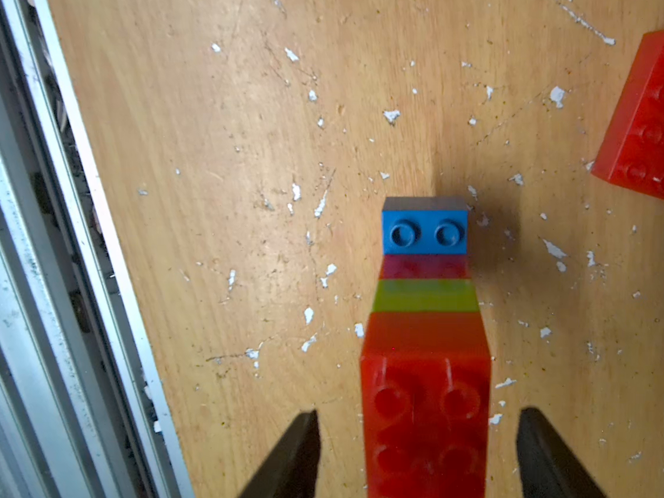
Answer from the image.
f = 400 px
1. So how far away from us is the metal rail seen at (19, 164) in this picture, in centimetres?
The metal rail seen at (19, 164) sits about 24.2 centimetres away.
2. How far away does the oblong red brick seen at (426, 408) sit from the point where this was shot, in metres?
About 0.093 metres.
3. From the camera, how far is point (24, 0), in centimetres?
Maybe 22.7 centimetres.
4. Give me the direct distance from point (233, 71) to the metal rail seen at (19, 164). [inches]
My estimate is 5.2 inches.
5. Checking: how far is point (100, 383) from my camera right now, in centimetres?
Around 29.9 centimetres.
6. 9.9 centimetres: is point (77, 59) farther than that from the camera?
Yep
